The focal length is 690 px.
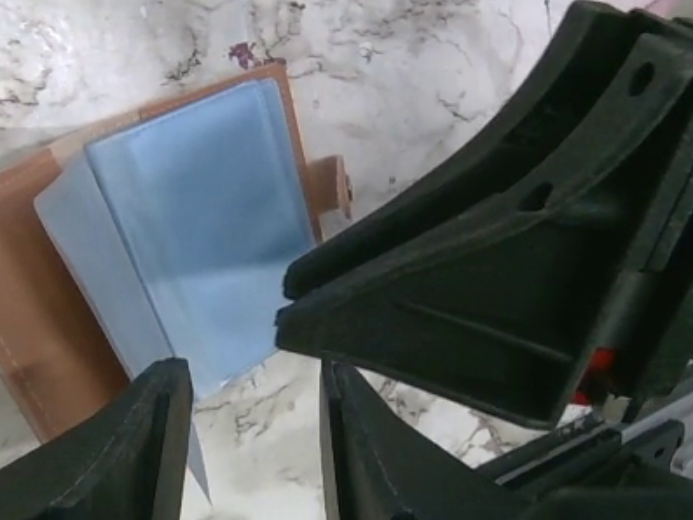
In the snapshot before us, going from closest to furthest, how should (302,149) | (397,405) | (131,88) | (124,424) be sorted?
1. (124,424)
2. (131,88)
3. (302,149)
4. (397,405)

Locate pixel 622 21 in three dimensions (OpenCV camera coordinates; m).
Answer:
(0.071, -0.061, 0.186)

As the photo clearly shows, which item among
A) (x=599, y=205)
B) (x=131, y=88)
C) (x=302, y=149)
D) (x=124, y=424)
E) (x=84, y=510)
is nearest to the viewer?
(x=84, y=510)

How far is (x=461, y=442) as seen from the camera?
0.373m

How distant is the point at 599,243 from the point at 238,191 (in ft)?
0.388

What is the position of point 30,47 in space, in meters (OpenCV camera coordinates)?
(-0.092, -0.062, 0.194)

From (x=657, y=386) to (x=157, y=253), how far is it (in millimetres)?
150

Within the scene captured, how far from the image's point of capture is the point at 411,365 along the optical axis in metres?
0.197

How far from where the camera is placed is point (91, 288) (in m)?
0.206

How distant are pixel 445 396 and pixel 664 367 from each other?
55mm

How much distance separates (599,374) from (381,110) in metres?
0.153

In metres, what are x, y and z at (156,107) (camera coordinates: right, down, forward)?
(-0.063, -0.050, 0.223)

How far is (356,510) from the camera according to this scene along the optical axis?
92 mm

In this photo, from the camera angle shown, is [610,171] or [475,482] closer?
[475,482]

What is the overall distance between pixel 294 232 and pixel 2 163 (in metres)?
0.104

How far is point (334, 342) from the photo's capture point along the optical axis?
19.5 centimetres

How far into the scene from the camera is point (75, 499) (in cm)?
7.0

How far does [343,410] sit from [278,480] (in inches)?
7.39

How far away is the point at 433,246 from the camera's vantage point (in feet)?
0.588

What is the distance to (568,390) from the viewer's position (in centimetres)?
18.3

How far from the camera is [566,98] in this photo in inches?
7.60

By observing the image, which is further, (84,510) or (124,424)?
(124,424)

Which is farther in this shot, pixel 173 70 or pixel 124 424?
pixel 173 70
